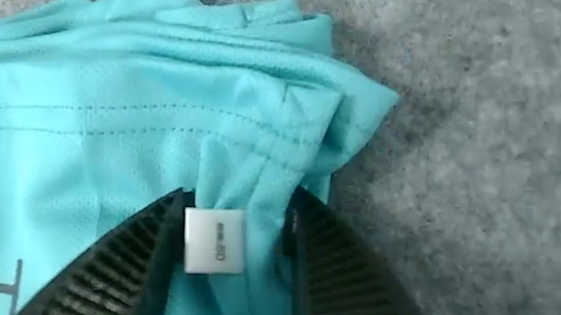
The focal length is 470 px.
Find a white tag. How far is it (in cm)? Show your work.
Location: (214, 241)
Edges: (215, 209), (215, 273)
Span in pixels = 273 − 209 = 64 px
Real span ≈ 1.6 cm
Distance from the camera = focal length × real span / span in pixels = 470 × 1.6 / 64 = 11.8 cm
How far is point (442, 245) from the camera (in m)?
0.132
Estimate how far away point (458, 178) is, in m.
0.132
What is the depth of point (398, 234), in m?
0.136
